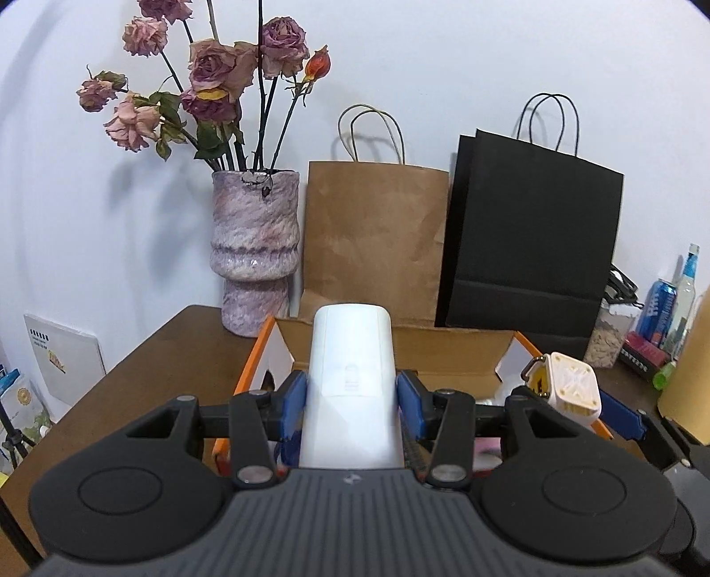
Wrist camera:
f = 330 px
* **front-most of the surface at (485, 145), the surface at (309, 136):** the surface at (485, 145)
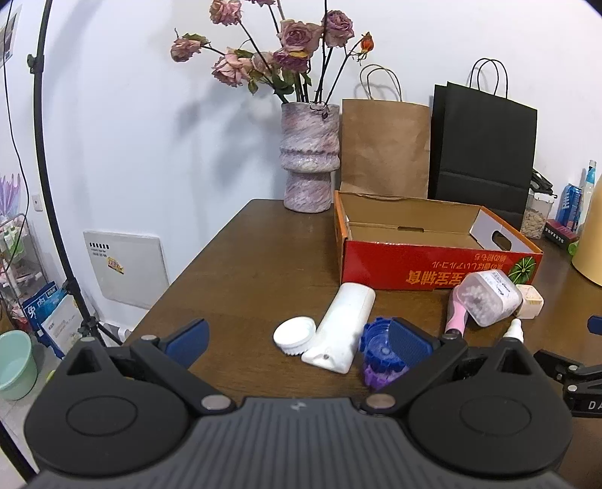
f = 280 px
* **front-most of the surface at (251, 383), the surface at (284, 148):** the surface at (251, 383)
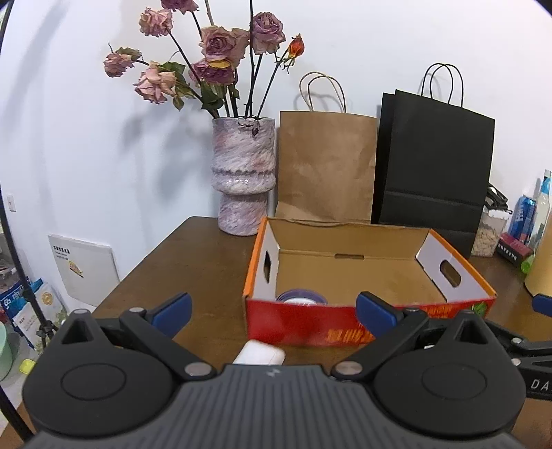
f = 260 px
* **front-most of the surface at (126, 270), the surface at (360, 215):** the surface at (360, 215)
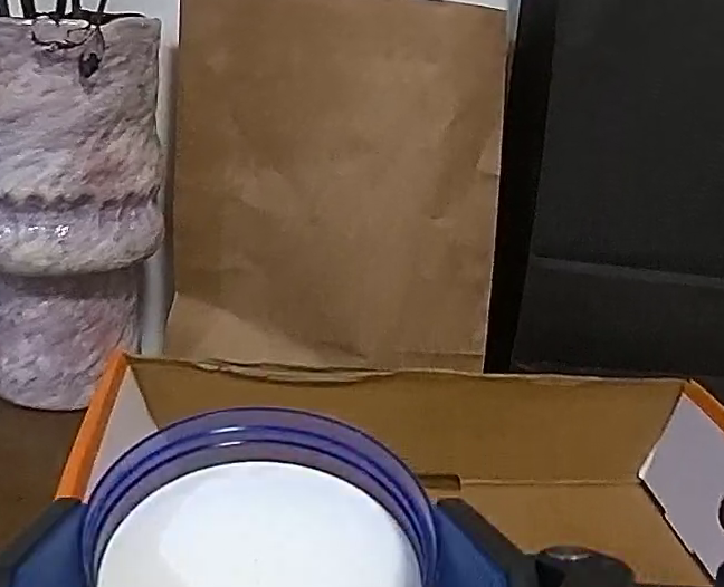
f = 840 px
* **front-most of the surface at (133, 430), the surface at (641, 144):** the surface at (133, 430)
